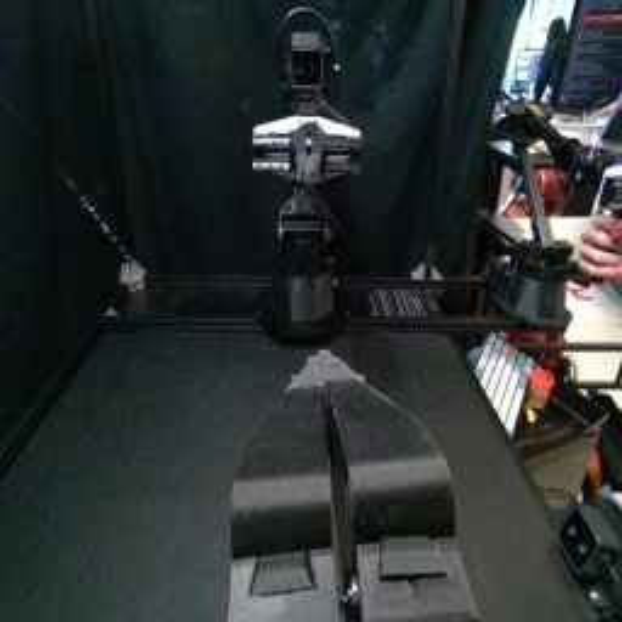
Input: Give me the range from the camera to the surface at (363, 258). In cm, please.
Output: 100.9 cm
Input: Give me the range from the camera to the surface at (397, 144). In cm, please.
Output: 90.7 cm
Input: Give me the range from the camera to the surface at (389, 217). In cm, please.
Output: 97.4 cm
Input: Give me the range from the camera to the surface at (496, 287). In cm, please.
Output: 91.9 cm
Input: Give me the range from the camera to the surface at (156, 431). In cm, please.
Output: 58.9 cm
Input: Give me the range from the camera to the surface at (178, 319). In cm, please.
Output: 81.6 cm
